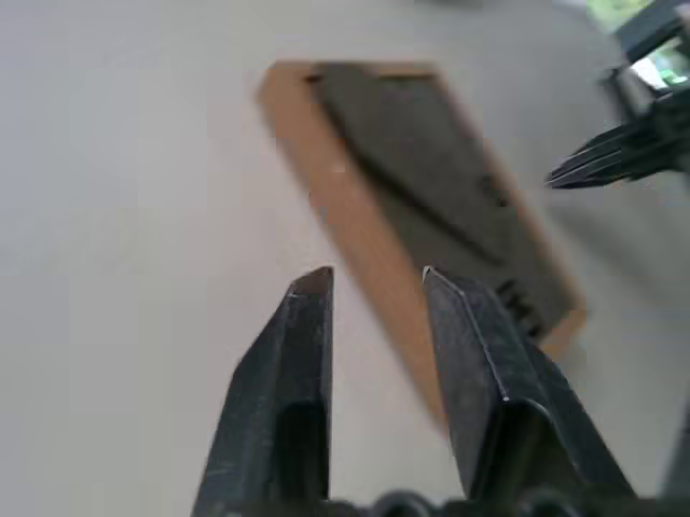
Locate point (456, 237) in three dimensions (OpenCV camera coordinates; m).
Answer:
(0.054, -0.011, 0.206)

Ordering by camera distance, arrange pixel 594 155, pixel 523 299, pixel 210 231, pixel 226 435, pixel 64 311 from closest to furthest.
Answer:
pixel 226 435 < pixel 64 311 < pixel 210 231 < pixel 523 299 < pixel 594 155

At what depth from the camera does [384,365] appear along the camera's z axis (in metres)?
0.18

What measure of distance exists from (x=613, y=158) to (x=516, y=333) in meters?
0.27

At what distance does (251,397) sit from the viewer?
0.06 metres

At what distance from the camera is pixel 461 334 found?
75mm

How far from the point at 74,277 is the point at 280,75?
124 mm

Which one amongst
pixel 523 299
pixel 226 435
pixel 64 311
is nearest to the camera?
pixel 226 435

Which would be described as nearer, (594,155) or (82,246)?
(82,246)

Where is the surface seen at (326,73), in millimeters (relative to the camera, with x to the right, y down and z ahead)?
(-9, -91, 205)

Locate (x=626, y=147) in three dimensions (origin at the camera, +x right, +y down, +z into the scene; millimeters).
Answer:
(186, -75, 277)

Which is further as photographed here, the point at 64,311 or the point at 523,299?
the point at 523,299

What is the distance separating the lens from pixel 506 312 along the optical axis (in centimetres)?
7.5

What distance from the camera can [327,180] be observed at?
19.2 centimetres

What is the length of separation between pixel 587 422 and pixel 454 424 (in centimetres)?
2.3

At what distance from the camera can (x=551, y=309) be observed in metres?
0.23

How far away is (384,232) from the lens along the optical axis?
0.18 metres

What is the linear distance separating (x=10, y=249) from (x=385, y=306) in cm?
13.6

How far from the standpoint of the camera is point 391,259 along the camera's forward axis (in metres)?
0.18

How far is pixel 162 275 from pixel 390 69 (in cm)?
17.1

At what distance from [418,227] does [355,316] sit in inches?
1.94

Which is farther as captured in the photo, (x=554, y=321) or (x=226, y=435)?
(x=554, y=321)

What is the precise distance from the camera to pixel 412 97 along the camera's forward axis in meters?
0.24
